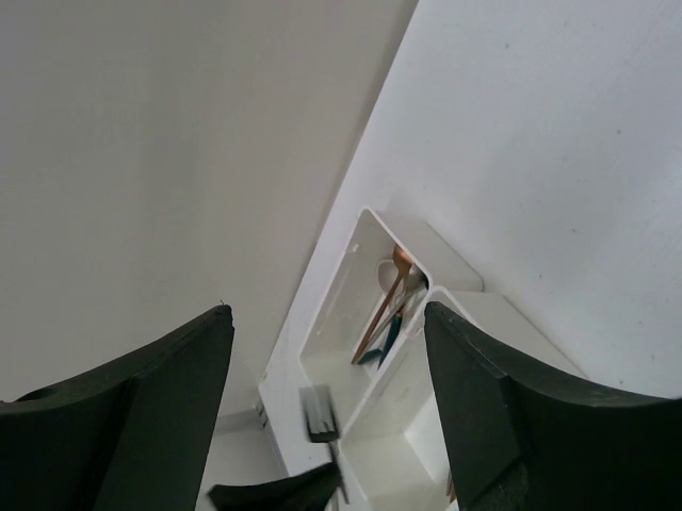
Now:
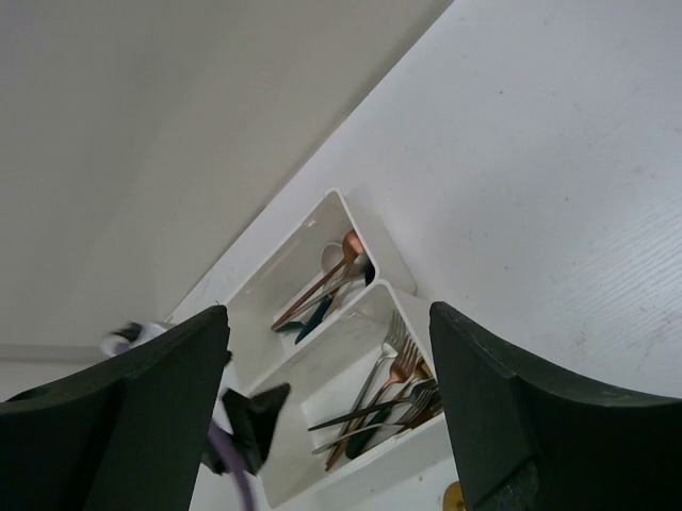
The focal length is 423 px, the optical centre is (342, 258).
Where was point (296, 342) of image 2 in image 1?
[377, 371]
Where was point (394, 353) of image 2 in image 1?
hidden
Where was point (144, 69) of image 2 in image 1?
[161, 158]
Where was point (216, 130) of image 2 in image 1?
[244, 188]
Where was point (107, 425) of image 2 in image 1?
on the gripper
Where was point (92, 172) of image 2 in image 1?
[150, 264]
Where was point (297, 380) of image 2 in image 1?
[391, 410]
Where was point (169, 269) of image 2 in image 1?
[249, 329]
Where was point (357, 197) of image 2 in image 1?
[396, 206]
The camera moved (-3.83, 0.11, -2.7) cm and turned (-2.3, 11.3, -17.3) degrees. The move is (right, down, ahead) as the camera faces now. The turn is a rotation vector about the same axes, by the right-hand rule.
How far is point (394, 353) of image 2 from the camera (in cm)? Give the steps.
Same point in image 1: hidden, so can't triangulate
Estimated depth ≈ 48.5 cm
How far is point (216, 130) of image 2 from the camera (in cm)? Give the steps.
Same point in image 1: (244, 188)
Lens distortion: small
Corrected for the turn = (244, 188) rotated by (2.3, -11.3, 17.3) degrees = (181, 125)
Shift in x = 181 - 216 = -35 px
Pixels from centre = 181 - 342 = -161 px
Depth = (focal length * move right - pixels from centre * move ahead) / shift = (423 * (-3.83) - (-161) * (-2.7)) / (-35) = (-1620.09 - 434.7) / (-35) = -2054.79 / (-35) = 58.7 cm
